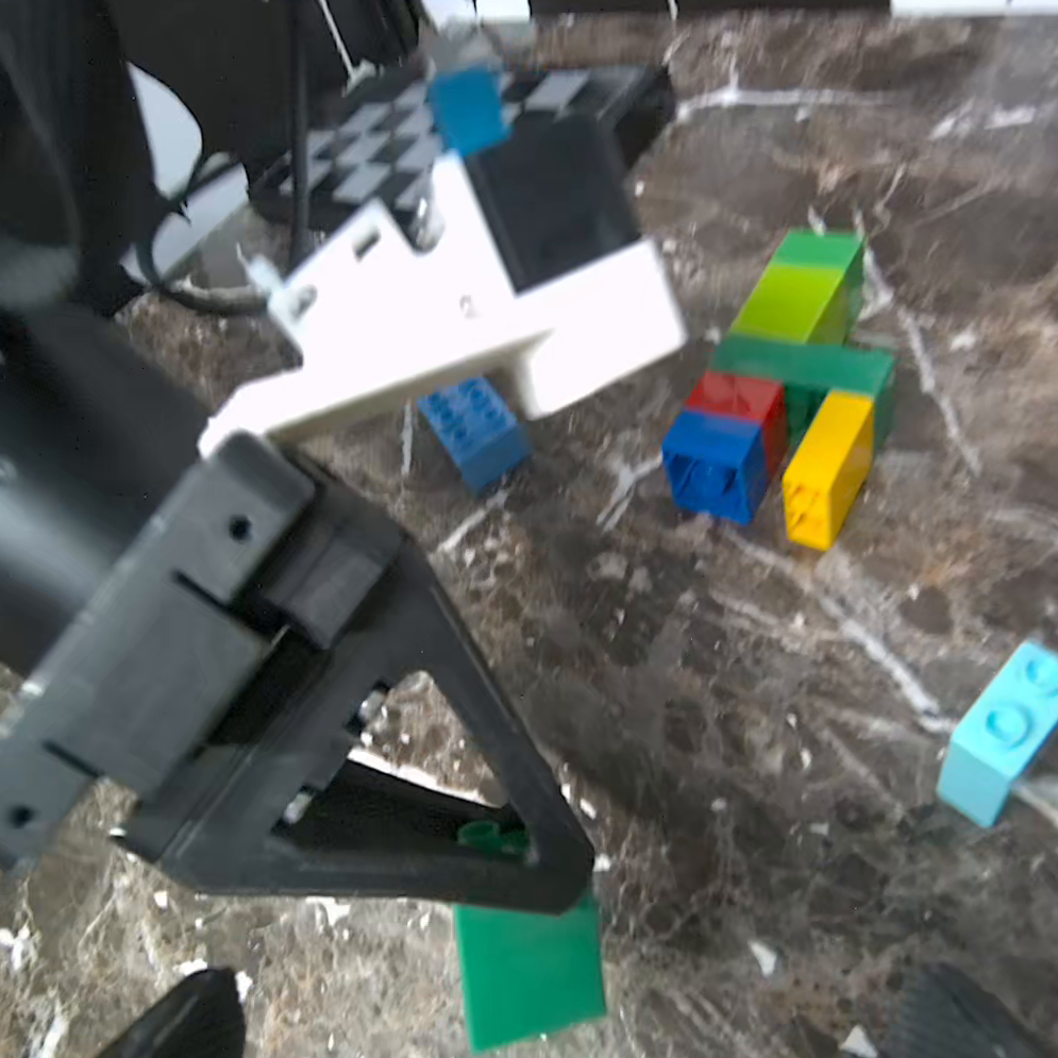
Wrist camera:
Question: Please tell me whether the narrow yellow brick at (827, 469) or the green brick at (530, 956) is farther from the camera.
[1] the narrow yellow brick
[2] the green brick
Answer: [1]

